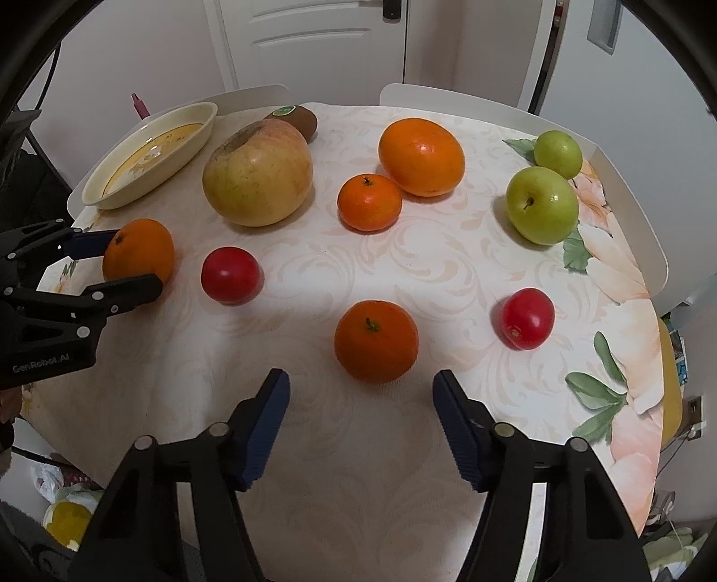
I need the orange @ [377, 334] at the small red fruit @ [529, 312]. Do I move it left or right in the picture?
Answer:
Right.
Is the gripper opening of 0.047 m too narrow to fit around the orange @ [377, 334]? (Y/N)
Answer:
N.
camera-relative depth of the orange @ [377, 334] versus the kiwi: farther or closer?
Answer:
Closer.
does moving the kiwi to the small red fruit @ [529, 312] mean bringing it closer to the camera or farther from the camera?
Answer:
Closer.
